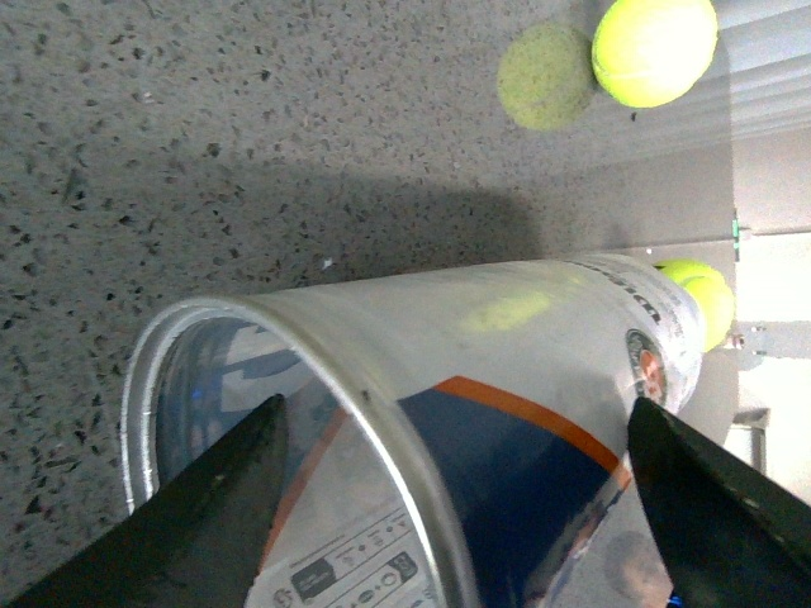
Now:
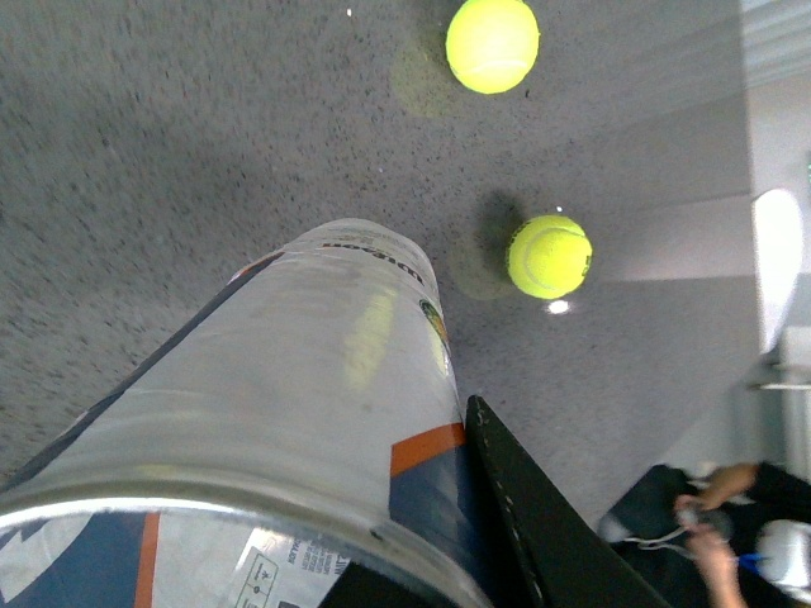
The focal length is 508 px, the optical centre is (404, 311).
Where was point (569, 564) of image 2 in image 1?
on the gripper
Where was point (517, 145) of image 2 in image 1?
[627, 173]
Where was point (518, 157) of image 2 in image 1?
[627, 188]
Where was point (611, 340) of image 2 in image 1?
hidden
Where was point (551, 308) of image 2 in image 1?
hidden
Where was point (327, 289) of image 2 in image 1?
moved
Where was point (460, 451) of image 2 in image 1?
on the gripper
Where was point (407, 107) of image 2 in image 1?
[562, 107]
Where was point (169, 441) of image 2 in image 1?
moved
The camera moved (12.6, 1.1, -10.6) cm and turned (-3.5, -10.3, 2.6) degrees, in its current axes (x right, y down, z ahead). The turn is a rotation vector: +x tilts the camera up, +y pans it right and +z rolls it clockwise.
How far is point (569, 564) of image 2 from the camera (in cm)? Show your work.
Same point in image 1: it moves with the camera, so can't triangulate
Depth ≈ 6.0 cm
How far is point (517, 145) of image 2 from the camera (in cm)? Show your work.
Same point in image 1: (627, 173)
Lens distortion: small
With the camera's turn undone = (627, 173) rotated by (3.5, 10.3, -2.6) degrees = (745, 109)
Parallax in x = 745 − 517 = 228 px
Pixels from centre = 745 − 404 = 341 px
Depth = (focal length × move right − pixels from centre × move ahead) ÷ parallax = (508 × 12.6 − 341 × (-10.6)) ÷ 228 = (6400.8 − (-3614.6)) ÷ 228 = 10015.4 ÷ 228 = 43.9 cm
